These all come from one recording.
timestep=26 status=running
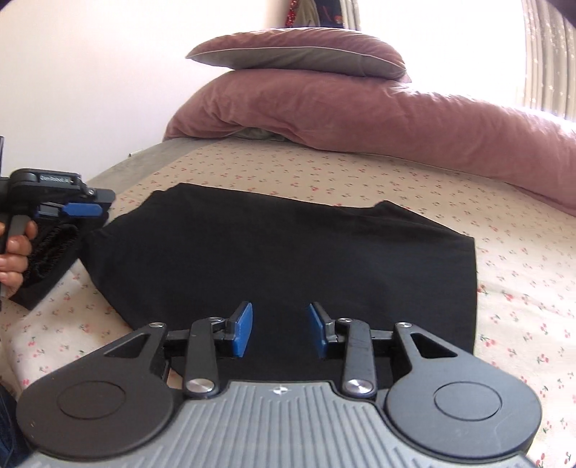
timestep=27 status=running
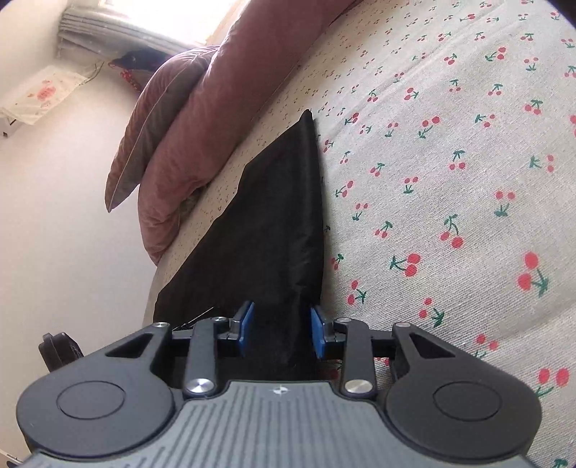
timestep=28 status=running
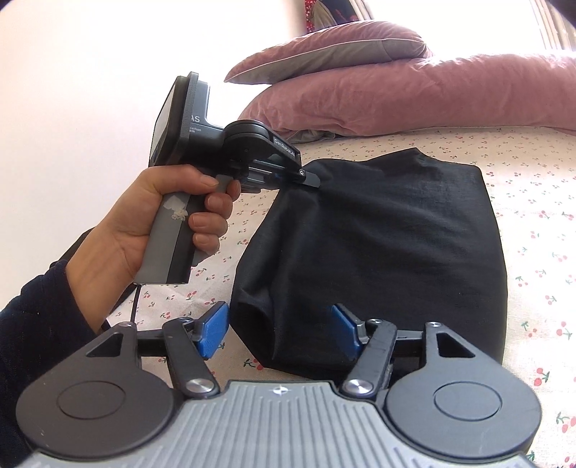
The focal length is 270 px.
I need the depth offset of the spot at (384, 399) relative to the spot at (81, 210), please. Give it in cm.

-98.0

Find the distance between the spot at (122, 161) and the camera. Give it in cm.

115.6

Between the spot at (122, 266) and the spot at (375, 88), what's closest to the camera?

spot at (122, 266)

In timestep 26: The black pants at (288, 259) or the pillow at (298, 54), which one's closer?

black pants

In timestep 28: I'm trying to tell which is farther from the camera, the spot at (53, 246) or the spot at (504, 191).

spot at (53, 246)

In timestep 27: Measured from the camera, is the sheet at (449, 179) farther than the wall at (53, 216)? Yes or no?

no

